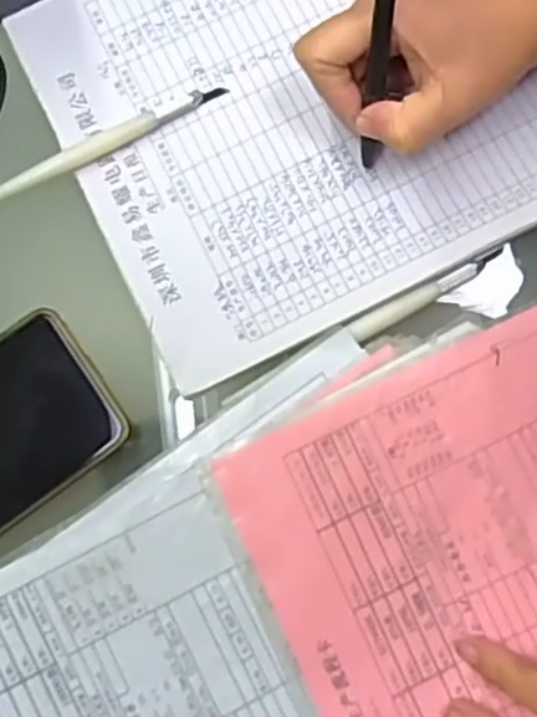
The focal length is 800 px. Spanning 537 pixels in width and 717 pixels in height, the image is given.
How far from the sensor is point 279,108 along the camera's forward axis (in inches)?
15.15

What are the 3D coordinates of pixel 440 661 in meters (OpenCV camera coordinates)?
(0.074, 0.128, 0.362)

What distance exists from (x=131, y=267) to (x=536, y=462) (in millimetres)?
207

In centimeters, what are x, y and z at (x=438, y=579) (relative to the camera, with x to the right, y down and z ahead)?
(7.4, 9.5, 36.2)

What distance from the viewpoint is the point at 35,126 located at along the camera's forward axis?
388 millimetres

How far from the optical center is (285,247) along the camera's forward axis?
0.380 meters

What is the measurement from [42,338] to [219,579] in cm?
13.5

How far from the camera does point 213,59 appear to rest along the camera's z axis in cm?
38.8

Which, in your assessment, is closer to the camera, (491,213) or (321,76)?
(321,76)

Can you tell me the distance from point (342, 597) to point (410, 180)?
0.193m

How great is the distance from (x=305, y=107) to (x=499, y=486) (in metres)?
0.200

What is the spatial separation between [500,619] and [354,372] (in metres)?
0.122

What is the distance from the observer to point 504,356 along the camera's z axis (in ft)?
1.202

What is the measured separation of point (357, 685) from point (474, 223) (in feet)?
0.694

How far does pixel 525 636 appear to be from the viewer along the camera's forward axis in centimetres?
36.1

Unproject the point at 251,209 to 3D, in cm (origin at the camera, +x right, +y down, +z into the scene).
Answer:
(-0.8, -7.3, 38.3)

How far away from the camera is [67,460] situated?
1.222 feet

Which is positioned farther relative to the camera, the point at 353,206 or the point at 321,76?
the point at 353,206

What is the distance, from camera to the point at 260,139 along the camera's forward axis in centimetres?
38.5

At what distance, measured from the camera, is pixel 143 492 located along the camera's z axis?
0.360 meters
